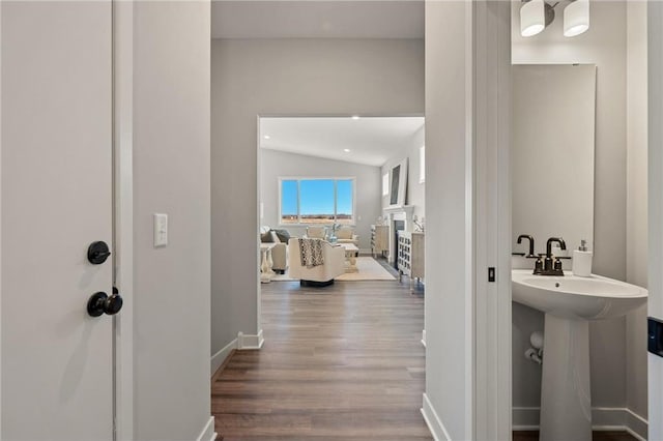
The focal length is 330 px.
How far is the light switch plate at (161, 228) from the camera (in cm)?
122.7
